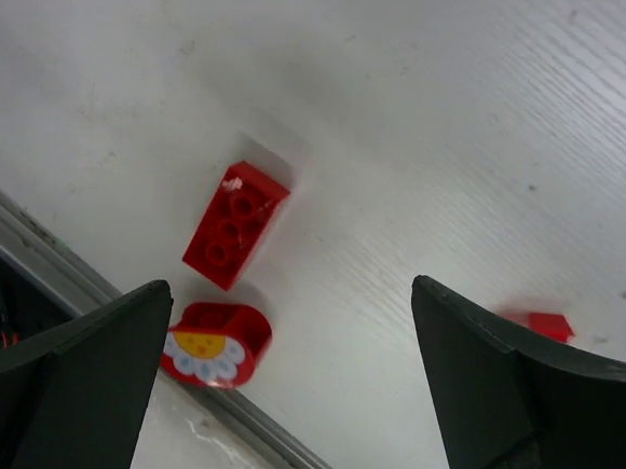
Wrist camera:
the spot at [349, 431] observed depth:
0.276 m
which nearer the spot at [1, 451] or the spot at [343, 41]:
the spot at [1, 451]
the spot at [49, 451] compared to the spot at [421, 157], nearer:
the spot at [49, 451]
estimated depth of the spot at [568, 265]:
0.210 m
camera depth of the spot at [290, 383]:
0.275 m
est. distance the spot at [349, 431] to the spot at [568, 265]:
0.165 m
